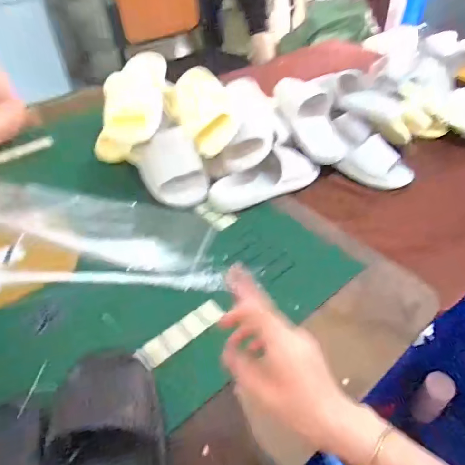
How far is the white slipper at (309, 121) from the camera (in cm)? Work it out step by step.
Opposite edges: (288, 77), (336, 163)
Physical span across the line of sight ≈ 22.9 cm
Apparent span = √((336 - 288)² + (163 - 77)²) = 98 px
Focal length ≈ 380 px
Depth = focal length × physical span / apparent span = 380 × 22.9 / 98 = 88.8 cm
